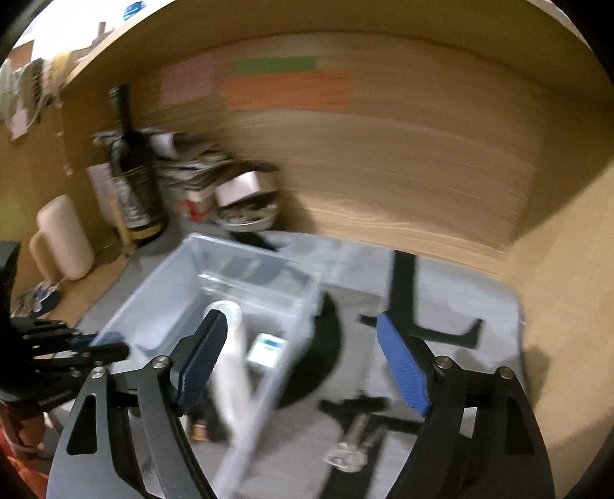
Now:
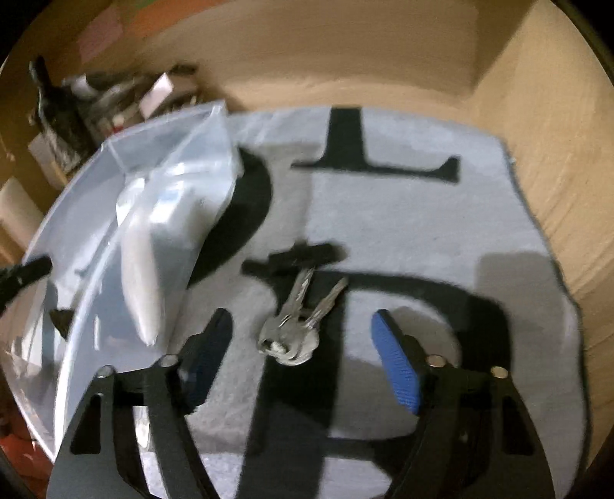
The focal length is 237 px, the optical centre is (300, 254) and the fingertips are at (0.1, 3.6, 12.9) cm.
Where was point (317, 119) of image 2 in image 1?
[380, 265]
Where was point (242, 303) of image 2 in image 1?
[317, 431]
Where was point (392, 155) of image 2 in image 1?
[434, 318]
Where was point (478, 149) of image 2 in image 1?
[500, 311]
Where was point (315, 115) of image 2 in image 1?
[379, 259]
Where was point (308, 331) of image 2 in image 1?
[361, 453]
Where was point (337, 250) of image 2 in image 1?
[386, 403]
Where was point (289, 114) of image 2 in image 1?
[357, 251]
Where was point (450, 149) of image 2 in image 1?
[479, 312]
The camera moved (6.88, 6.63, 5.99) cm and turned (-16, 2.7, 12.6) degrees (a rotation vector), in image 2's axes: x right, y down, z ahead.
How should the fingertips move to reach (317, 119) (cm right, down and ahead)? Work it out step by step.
Match in image 1: (380, 265)
Lens distortion: too large to triangulate
Depth ≈ 25.6 cm
Right of the camera ≈ 2.0 cm
Down from the camera ≈ -16.5 cm
Offset = (right, down, depth) − fingertips = (2.0, -16.5, 25.6) − (0.1, 3.6, 12.9) = (1.9, -20.1, 12.7) cm
Between the fingers? no
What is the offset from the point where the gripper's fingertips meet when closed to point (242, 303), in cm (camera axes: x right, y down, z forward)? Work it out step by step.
Match in image 1: (317, 431)
Lens distortion: too large to triangulate
Depth ≈ 13.9 cm
Right of the camera ≈ -3.5 cm
Down from the camera ≈ 3.0 cm
Offset = (right, down, depth) − fingertips = (-3.5, 3.0, 13.9) − (0.1, 3.6, 12.9) = (-3.6, -0.6, 1.0) cm
Between the fingers? maybe
